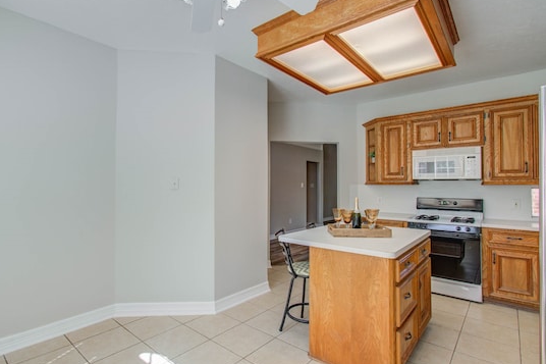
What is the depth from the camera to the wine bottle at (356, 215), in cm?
232.6
